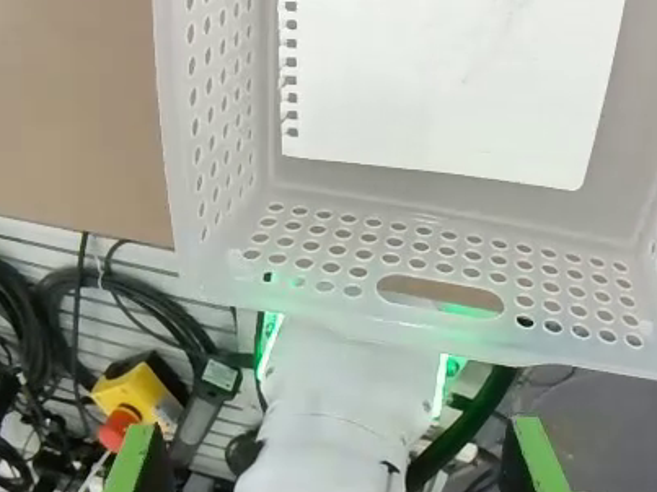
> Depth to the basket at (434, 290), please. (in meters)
That's 0.247 m.
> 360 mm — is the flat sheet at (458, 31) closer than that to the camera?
Yes.
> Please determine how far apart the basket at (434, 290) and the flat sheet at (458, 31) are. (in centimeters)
~10.9 cm
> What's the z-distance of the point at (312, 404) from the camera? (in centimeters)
38.5 cm from the camera.
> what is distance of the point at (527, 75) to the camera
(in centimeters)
The point at (527, 75) sits about 23.1 cm away.
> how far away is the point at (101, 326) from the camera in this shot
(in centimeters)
It's about 61.4 cm away.
